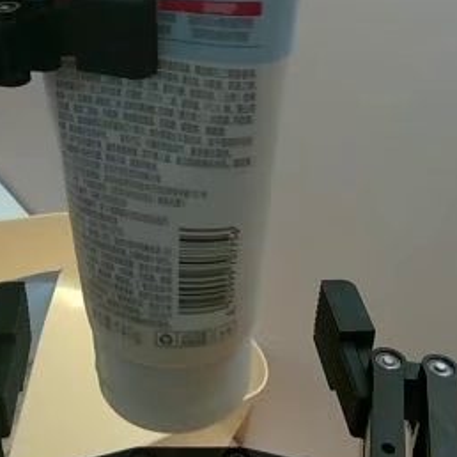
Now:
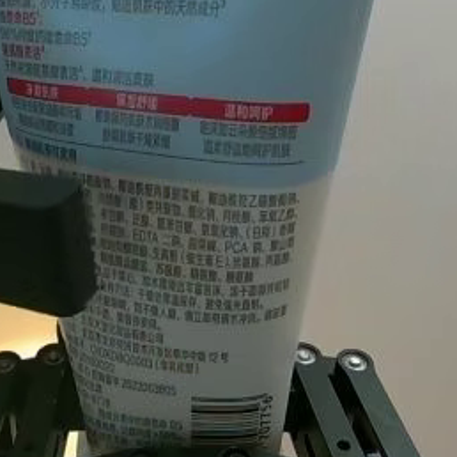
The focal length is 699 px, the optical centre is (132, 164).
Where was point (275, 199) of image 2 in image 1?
[239, 73]
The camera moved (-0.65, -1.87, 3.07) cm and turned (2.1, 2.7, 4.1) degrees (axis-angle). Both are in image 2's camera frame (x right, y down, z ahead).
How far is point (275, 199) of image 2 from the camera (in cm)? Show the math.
Match in image 1: (239, 73)
Lens distortion: small
Without the rotation = (239, 73) rotated by (-2.1, -2.7, -4.1) degrees = (199, 93)
Shift in y = 93 - 199 = -106 px
Pixels from centre = 93 - 164 = -71 px
Depth = (focal length * move down - pixels from centre * move ahead) / shift = (699 * (-1.87) - (-71) * 3.07) / (-106) = (-1307.13 - (-217.97)) / (-106) = -1089.16 / (-106) = 10.3 cm
